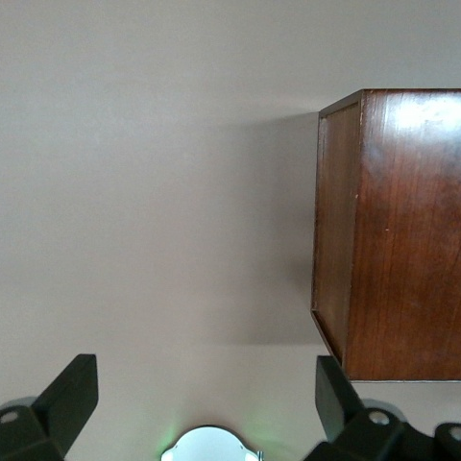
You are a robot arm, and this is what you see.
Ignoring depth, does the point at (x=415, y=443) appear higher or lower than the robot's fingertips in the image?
Lower.
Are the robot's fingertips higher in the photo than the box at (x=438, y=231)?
No.
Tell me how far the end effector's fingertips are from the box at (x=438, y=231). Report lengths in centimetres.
Roughly 36.2 cm.
